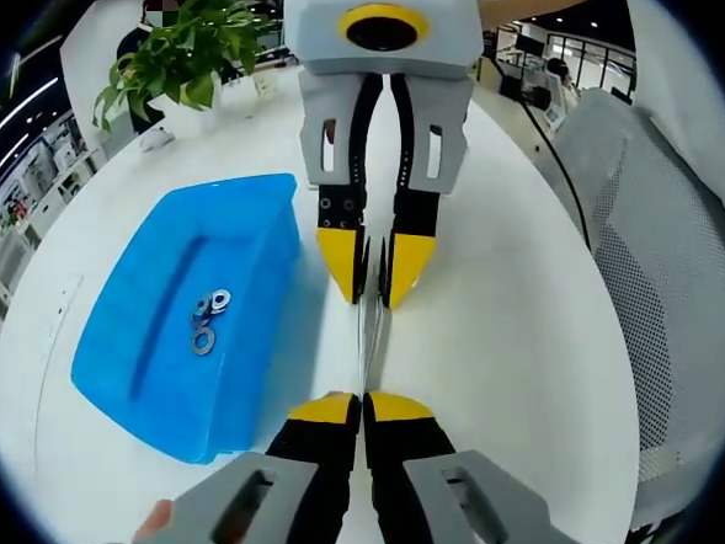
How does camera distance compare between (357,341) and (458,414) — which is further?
(357,341)

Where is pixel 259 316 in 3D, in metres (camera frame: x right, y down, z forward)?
(-0.052, 0.022, 0.122)

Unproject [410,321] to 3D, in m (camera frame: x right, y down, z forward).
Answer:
(0.028, 0.029, 0.147)

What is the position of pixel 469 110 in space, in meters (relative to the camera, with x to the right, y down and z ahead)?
(0.213, -0.321, 0.411)

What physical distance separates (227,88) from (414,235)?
137.3 cm

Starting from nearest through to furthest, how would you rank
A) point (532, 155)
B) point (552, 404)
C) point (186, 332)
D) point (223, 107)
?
point (552, 404) → point (186, 332) → point (223, 107) → point (532, 155)

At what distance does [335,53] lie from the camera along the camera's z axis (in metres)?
0.075

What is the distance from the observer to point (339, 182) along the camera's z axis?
4.74 inches

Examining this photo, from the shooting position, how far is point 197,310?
14.5 centimetres

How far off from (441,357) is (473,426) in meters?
0.043

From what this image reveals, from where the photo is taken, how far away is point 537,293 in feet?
0.506

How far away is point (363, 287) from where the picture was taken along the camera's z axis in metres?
0.152

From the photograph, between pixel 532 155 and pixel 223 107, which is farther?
pixel 532 155

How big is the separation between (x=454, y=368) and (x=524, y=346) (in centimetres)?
5.0

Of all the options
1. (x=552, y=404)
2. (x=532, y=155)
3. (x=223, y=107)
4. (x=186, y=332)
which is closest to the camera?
(x=552, y=404)

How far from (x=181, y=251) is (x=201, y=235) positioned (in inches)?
0.92

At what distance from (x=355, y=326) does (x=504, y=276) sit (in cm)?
11.0

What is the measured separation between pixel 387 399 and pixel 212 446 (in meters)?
0.073

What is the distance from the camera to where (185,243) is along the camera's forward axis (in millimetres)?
186

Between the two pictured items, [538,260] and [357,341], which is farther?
[538,260]

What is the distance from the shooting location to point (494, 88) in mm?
3378

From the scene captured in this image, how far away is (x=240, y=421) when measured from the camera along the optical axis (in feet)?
0.307

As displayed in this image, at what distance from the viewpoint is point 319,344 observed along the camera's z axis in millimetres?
140
